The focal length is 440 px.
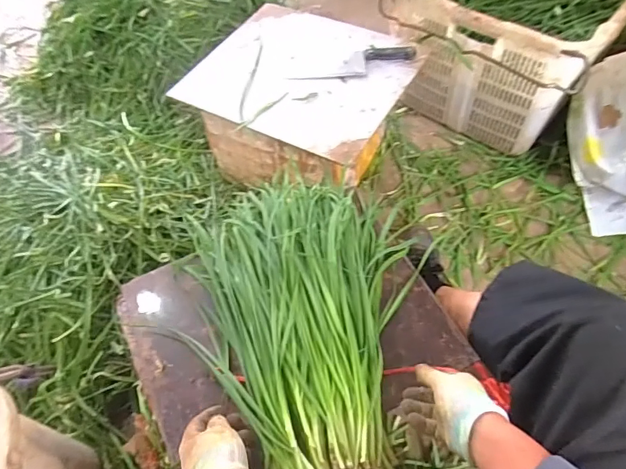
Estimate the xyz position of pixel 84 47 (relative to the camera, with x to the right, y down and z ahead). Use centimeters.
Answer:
(-68.7, -56.2, 131.8)

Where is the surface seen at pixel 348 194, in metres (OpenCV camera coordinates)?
(0.065, -0.072, 0.799)

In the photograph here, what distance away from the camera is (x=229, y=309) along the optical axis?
0.665 m

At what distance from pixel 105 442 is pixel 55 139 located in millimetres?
887

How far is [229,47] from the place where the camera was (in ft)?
3.399

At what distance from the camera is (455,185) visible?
3.699ft

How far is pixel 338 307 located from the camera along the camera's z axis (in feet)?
2.007

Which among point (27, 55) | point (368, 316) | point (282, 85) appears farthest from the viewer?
point (27, 55)

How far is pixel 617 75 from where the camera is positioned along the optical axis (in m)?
0.878

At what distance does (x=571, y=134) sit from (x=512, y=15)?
0.351 metres

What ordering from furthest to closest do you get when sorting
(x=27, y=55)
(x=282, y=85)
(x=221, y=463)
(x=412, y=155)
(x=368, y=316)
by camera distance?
1. (x=27, y=55)
2. (x=412, y=155)
3. (x=282, y=85)
4. (x=368, y=316)
5. (x=221, y=463)

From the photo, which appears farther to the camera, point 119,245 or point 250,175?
point 250,175

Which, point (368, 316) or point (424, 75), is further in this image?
point (424, 75)

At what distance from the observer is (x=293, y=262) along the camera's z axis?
25.72 inches

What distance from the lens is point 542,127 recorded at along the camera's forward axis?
3.482 feet

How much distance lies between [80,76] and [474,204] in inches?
47.97

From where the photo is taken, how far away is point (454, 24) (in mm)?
965

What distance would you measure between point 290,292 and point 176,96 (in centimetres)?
55.6

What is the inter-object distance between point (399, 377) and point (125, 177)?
84.9 cm

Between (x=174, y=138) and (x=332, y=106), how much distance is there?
552 millimetres

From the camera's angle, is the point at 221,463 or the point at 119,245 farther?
the point at 119,245

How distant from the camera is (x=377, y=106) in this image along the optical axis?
0.887 metres

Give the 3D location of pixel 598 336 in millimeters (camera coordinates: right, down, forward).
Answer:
(295, 105, 452)
